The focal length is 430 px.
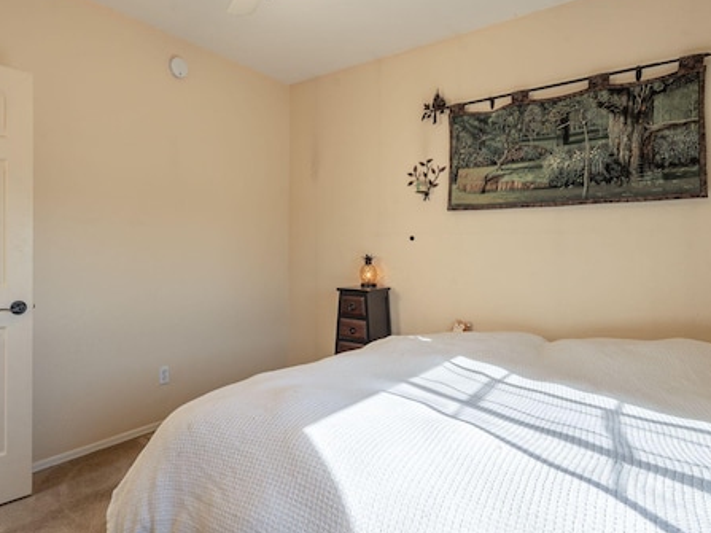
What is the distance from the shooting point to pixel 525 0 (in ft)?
8.26

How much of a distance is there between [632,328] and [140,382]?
288cm

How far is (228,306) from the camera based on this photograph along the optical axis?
3.27 meters

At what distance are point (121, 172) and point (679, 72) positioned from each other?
311 cm

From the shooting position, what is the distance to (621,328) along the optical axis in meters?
2.47

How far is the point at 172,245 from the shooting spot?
2.87 meters

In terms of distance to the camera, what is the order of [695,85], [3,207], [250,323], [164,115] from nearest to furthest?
1. [3,207]
2. [695,85]
3. [164,115]
4. [250,323]

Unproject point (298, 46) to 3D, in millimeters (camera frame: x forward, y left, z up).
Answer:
(2975, 418, 1567)

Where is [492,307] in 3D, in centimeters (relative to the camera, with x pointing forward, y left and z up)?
(284, -84, -25)

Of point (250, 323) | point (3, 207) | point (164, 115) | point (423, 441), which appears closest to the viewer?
point (423, 441)

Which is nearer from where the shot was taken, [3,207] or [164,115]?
[3,207]

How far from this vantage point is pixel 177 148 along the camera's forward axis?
286 cm

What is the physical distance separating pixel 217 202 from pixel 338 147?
106 cm

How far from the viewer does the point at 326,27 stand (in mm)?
2715

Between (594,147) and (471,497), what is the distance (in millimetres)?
2208

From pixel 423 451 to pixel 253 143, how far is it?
2.94 metres

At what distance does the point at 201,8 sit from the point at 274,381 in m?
2.25

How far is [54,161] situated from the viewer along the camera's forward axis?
2244 millimetres

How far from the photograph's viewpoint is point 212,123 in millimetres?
3082

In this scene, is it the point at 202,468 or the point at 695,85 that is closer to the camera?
the point at 202,468

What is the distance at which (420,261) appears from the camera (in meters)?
3.11

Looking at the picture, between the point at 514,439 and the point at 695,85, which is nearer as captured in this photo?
the point at 514,439

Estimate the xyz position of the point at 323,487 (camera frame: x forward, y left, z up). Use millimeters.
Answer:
(965, 75, -480)
